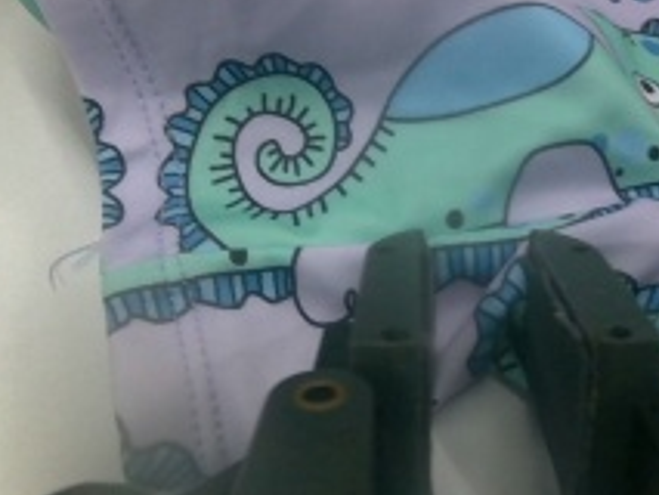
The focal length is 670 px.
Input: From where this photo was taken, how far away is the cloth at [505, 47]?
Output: 10.6 centimeters from the camera.
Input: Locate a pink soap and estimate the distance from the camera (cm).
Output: I can't find the pink soap in this picture.
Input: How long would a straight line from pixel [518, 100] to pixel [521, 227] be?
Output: About 2.2 centimeters apart.
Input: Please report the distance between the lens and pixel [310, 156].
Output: The camera is 10.9 centimeters from pixel [310, 156].
